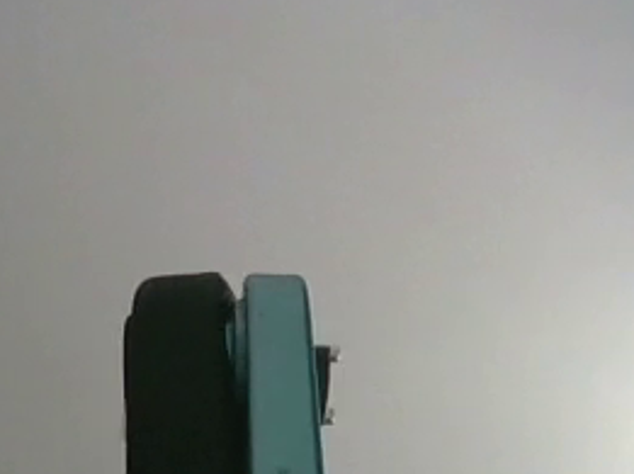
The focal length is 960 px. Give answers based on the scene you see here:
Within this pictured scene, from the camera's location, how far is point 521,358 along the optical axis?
0.826 metres

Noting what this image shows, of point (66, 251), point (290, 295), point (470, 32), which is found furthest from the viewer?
point (470, 32)

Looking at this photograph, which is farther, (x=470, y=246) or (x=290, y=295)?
(x=470, y=246)

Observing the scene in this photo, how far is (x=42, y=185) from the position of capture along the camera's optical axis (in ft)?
2.717

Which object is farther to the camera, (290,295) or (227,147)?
(227,147)

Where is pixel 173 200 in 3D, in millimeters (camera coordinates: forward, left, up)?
(833, 127, 32)

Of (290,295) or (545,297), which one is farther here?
(545,297)

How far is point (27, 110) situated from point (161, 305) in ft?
2.563

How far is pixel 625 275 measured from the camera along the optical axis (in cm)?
84.3

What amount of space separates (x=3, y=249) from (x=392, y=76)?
1.239 feet

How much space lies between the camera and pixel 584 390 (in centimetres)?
82.5

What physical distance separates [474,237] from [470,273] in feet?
0.106

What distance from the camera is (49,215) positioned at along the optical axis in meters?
0.824

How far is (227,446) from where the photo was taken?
96 mm

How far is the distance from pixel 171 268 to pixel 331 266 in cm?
13.9

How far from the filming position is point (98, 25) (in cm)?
85.7

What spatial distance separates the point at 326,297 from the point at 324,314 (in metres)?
0.015

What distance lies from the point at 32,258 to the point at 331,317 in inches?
10.46

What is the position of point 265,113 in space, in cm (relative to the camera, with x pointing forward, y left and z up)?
(85.1, 4.7, 11.0)

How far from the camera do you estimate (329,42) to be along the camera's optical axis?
2.838 feet

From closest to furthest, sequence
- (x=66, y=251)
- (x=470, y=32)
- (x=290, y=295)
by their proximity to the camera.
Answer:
1. (x=290, y=295)
2. (x=66, y=251)
3. (x=470, y=32)

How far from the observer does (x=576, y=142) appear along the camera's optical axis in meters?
0.862

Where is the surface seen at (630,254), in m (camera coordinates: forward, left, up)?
(0.847, -0.267, -0.015)
